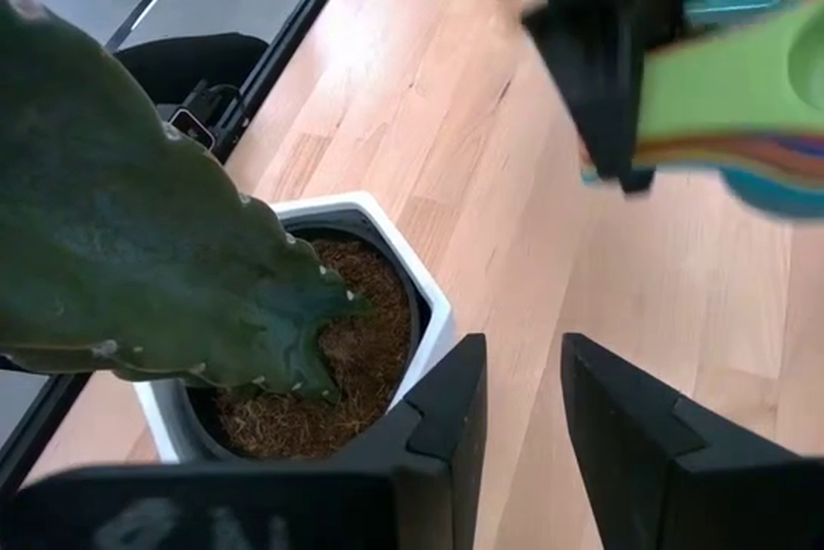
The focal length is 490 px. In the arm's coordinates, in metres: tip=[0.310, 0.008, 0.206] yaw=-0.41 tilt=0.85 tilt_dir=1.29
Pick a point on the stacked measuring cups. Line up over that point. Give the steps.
Stacked measuring cups: pixel (791, 113)
Going straight down, the gripper lands at: (552, 464)
Gap right in the picture ≈ 0.097 m
Gap up in the picture ≈ 0.098 m
Picture right, in the arm's axes = (cos(yaw), sin(yaw)) = (cos(-0.41), sin(-0.41)) = (0.917, -0.399)
Picture up, in the arm's axes = (-sin(yaw), cos(yaw)) = (0.399, 0.917)
Move = gap right × picture right + gap up × picture up = 0.097 × (0.917, -0.399) + 0.098 × (0.399, 0.917) = (0.128, 0.051) m
Goal = tip + move = (0.310, 0.008) + (0.128, 0.051) = (0.438, 0.059) m
Distance to move = √(0.128² + 0.051²) = 0.138 m
Lined up before moving (within 0.02 m)? 0.138 ≥ 0.02, so no
